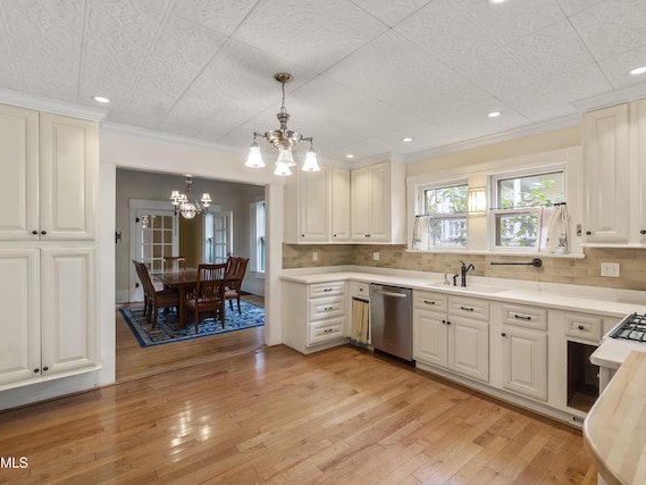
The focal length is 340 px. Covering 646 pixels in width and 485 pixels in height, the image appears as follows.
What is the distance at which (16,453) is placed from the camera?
84.3 inches

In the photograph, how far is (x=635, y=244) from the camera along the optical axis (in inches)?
87.0

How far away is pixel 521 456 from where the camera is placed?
6.68 ft

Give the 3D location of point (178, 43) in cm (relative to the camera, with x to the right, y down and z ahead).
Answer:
(-76, -105, 180)

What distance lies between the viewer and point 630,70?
200 cm

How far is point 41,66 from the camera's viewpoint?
2.06m

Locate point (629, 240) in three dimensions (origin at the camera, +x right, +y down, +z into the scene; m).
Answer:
(2.09, -0.02, 2.24)

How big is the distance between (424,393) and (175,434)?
1953 mm

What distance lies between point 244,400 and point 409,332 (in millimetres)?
1696

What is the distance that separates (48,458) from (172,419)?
0.70 metres

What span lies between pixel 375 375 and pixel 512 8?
2960 mm

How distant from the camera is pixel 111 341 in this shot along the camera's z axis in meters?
3.15

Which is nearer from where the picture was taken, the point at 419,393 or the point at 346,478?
the point at 346,478

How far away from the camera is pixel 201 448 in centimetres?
217

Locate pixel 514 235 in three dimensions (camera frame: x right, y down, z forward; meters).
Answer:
(1.91, -0.07, 3.30)

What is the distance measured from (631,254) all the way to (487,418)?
1.66 meters

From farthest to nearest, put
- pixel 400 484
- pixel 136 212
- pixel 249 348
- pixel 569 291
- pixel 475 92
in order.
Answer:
pixel 136 212 → pixel 249 348 → pixel 569 291 → pixel 475 92 → pixel 400 484

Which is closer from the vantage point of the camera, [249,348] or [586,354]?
[586,354]

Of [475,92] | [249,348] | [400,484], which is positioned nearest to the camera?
[400,484]

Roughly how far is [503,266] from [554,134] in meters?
1.27

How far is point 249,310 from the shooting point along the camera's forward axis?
609 cm

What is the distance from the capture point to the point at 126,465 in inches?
79.3

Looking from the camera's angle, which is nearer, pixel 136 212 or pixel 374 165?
pixel 374 165
